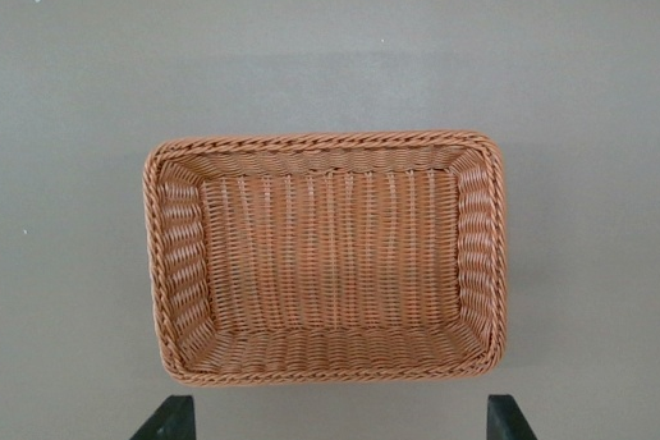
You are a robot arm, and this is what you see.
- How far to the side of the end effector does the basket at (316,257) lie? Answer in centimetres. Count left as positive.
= +5
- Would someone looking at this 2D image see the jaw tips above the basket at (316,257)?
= no
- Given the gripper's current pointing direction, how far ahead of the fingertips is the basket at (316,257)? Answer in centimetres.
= 37
